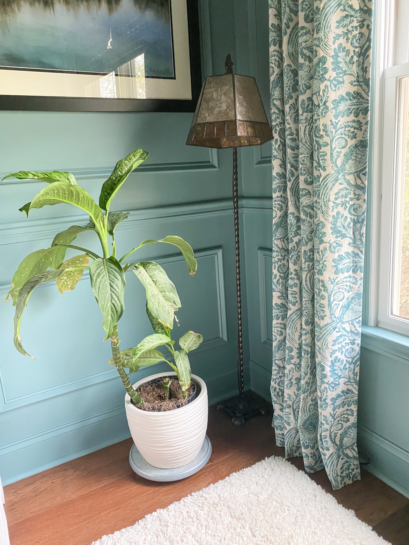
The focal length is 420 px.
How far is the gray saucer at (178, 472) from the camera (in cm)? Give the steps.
Endpoints: (129, 462), (211, 453)
Actual span ≈ 32.8 cm
Span in the image = √((211 - 129)² + (462 - 453)²) = 82 px
Distance = focal length × actual span / span in the image = 420 × 32.8 / 82 = 168.0 cm
